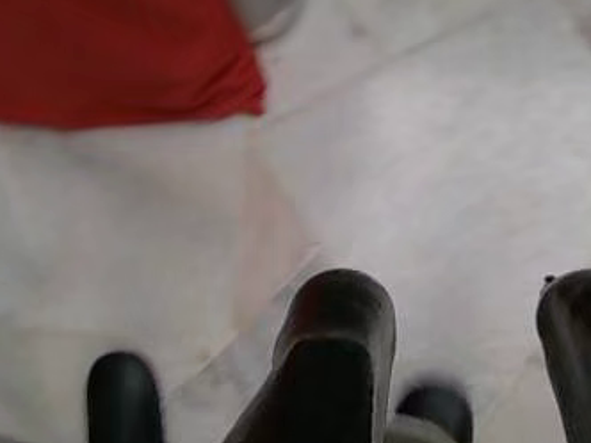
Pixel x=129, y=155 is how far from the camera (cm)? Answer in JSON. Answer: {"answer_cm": 68.6}
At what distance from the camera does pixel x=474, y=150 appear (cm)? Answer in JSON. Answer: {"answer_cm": 62.3}
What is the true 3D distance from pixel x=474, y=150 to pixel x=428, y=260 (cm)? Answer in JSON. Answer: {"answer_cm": 10.5}
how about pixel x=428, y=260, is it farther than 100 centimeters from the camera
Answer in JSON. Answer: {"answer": false}
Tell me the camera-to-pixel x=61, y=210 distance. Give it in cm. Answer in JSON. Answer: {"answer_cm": 69.5}
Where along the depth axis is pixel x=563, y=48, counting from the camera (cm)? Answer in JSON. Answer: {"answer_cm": 61.5}
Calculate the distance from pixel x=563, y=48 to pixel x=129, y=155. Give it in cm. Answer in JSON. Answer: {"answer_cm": 40.7}
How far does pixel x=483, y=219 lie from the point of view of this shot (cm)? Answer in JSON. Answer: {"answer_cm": 61.5}
